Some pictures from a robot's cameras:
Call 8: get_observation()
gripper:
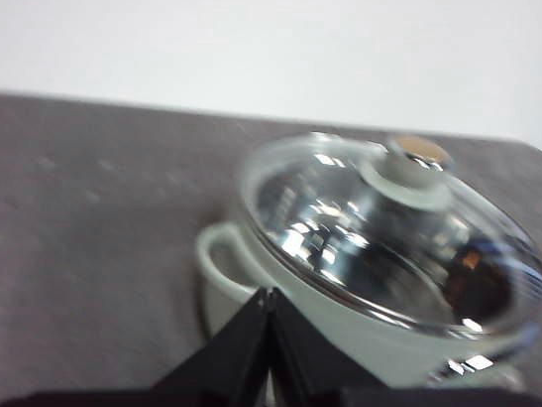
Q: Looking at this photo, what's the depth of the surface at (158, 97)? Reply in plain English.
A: It's roughly 28.6 inches from the lens.
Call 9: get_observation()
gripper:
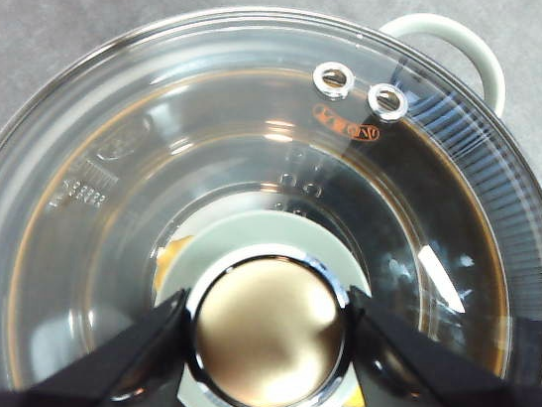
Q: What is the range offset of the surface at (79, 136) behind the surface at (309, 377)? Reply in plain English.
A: Roughly 2.5 inches farther from the camera.
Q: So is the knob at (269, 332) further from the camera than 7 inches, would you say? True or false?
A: False
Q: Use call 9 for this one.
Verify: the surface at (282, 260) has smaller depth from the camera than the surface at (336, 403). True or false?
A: True
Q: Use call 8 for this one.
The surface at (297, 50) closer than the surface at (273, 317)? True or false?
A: False
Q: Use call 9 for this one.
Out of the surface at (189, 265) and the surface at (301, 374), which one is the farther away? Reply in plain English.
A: the surface at (189, 265)
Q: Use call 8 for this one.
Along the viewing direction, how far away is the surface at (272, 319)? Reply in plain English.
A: About 4.3 inches from the camera.
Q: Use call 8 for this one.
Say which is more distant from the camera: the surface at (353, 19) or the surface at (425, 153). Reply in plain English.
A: The more distant is the surface at (353, 19).
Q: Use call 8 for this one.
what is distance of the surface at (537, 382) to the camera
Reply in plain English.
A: It's roughly 16.8 inches from the lens.
